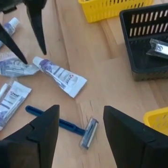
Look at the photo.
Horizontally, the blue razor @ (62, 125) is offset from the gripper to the left.
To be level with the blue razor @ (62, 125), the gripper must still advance 9.0 cm.
